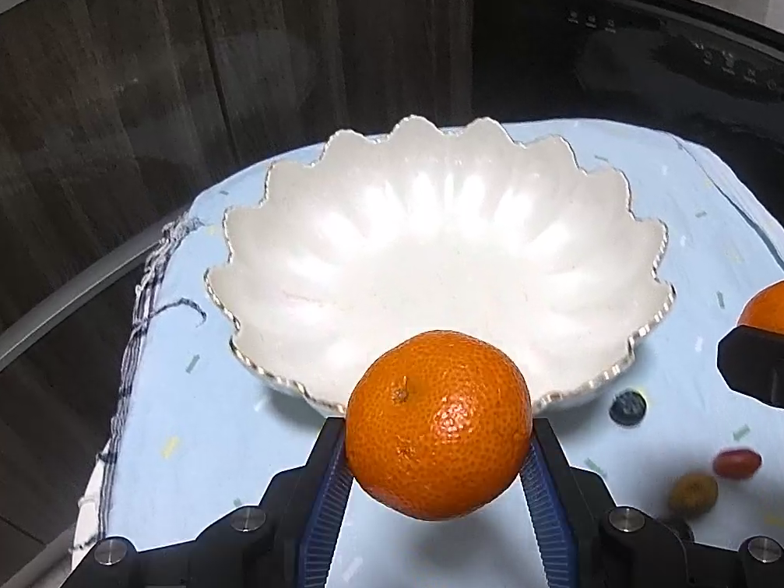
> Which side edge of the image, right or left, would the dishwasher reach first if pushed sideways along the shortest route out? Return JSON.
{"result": "right"}
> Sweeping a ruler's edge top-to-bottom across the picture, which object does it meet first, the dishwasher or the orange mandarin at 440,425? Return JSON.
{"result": "the dishwasher"}
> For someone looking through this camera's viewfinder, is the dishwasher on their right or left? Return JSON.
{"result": "right"}
